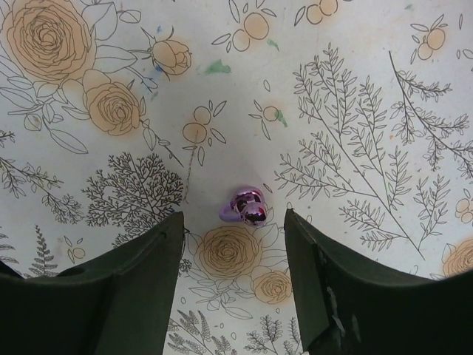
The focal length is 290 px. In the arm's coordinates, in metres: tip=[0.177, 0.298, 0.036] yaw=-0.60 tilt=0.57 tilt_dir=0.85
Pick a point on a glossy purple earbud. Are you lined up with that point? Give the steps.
Glossy purple earbud: at (245, 207)
Spot straight below the gripper: (232, 209)
Gap right in the image: about 0.006 m
Gap up in the image: about 0.005 m
Image right, in the arm's axes = (cos(yaw), sin(yaw)) = (cos(-0.60), sin(-0.60)) = (0.825, -0.565)
Image up, in the arm's axes = (-sin(yaw), cos(yaw)) = (0.565, 0.825)
Move = gap right * image right + gap up * image up = 0.006 * (0.825, -0.565) + 0.005 * (0.565, 0.825) = (0.008, 0.001) m
New position = tip + move = (0.177, 0.298) + (0.008, 0.001) = (0.185, 0.299) m
Distance to move = sqrt(0.008^2 + 0.001^2) = 0.008 m
Lined up (within 0.02 m)? 0.008 < 0.02, so yes
